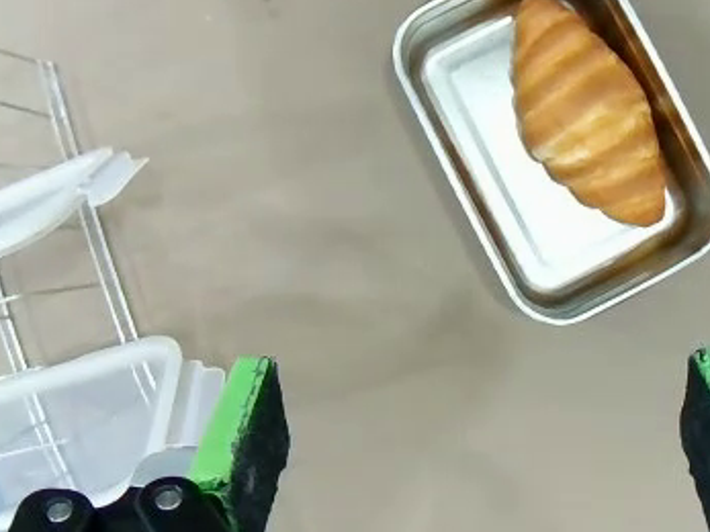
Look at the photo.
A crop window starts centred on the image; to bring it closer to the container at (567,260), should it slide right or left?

right

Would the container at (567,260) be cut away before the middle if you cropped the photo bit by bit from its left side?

no

